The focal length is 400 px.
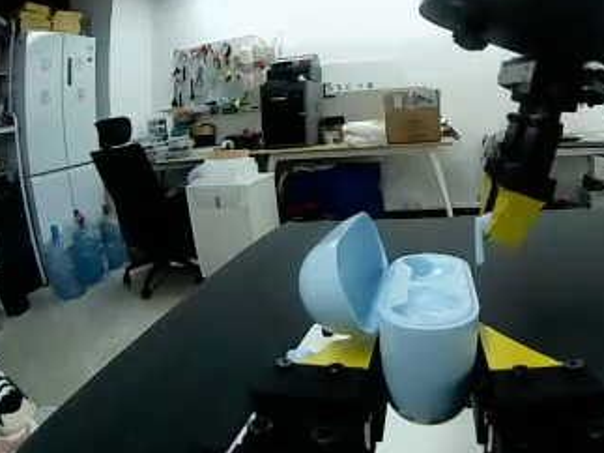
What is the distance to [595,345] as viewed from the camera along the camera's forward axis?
24.3cm

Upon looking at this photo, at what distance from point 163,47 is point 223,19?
2.457 feet

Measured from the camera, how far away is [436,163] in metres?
2.555

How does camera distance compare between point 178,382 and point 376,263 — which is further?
point 178,382

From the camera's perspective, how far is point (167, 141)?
3.375 metres

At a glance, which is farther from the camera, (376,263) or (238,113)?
(238,113)

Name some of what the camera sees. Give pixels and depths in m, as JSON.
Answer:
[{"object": "light blue earbud case", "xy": [431, 336], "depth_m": 0.079}]

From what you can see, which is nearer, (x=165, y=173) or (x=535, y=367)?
(x=535, y=367)

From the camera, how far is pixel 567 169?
254.8cm

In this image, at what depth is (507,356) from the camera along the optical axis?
8.3cm

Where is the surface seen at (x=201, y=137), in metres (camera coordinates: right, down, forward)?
(-0.942, -0.751, 3.438)

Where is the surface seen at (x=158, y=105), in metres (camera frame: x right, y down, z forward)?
(-1.518, -1.116, 3.682)

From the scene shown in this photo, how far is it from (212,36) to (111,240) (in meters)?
1.961

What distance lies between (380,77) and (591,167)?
1.871 meters

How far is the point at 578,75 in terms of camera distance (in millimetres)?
144

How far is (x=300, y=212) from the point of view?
2.938 meters

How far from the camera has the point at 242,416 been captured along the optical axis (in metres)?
0.261

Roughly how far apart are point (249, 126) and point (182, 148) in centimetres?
63.3
